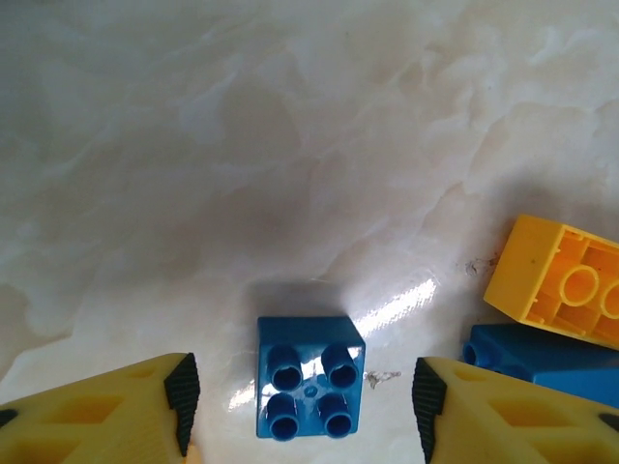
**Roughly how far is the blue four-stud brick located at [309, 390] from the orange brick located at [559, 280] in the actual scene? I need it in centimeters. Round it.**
8

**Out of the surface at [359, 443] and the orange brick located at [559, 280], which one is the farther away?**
surface at [359, 443]

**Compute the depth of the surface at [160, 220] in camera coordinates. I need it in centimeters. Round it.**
12

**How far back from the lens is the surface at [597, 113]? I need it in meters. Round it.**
0.13

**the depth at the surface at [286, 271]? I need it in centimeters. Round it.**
12

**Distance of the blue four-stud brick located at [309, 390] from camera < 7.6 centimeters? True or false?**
false

